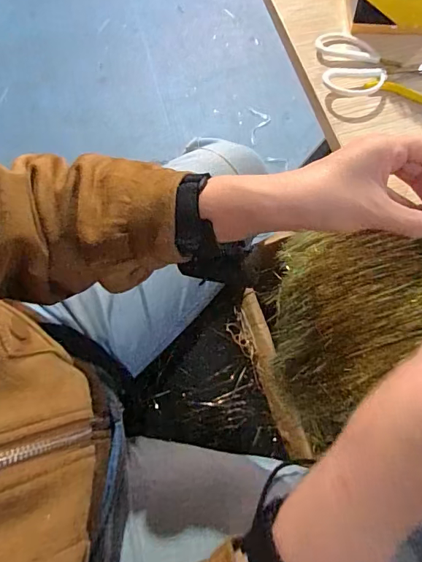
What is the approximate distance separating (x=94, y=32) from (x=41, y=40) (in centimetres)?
20.3

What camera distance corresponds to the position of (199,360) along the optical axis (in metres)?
0.599

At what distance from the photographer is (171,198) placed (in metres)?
0.316

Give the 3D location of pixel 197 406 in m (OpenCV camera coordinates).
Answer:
(-0.010, 0.148, 0.579)

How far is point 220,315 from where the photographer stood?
619mm

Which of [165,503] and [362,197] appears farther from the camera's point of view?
[165,503]

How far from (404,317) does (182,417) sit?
1.146 ft

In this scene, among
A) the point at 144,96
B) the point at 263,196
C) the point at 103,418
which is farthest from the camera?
the point at 144,96

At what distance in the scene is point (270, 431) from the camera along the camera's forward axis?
585 millimetres

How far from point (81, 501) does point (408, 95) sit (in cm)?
42.0

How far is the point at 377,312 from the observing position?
1.050ft

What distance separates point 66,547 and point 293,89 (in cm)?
139.5

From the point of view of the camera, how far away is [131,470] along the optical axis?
19.86 inches

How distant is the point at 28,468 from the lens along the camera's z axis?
0.848 ft

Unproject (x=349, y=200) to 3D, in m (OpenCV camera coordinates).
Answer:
(0.098, -0.057, 0.276)

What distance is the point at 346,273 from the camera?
0.342 m

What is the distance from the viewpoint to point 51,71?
4.938 ft

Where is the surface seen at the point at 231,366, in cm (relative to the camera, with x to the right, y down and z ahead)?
(3.4, 10.6, 59.6)

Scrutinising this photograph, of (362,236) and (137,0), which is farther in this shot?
(137,0)

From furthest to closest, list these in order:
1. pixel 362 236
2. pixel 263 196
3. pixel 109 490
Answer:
pixel 109 490
pixel 362 236
pixel 263 196

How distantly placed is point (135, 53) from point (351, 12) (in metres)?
1.281

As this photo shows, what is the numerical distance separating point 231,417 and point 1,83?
1558 mm

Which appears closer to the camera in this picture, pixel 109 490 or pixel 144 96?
pixel 109 490
